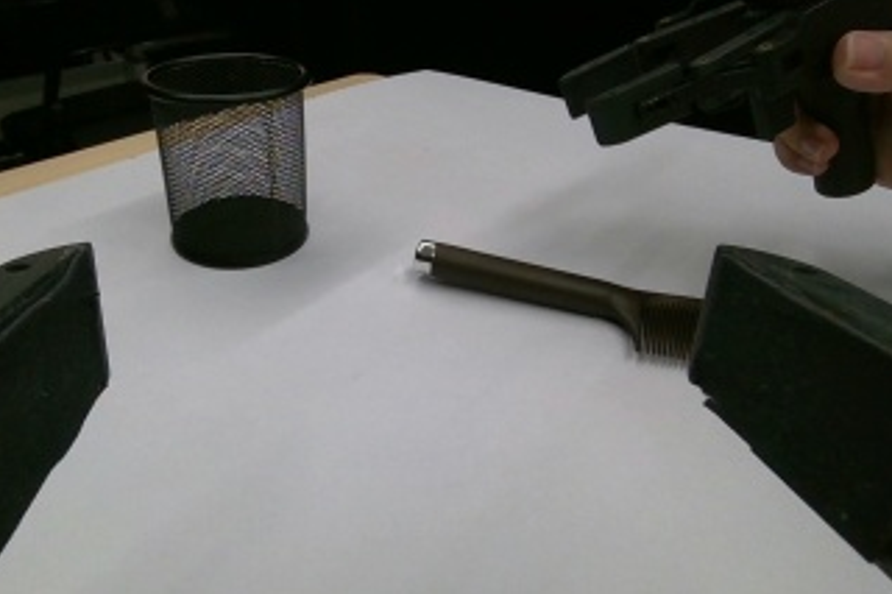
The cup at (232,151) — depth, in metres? around 0.306 metres
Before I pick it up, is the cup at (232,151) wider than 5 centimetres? yes
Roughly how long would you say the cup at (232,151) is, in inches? around 4.9 inches
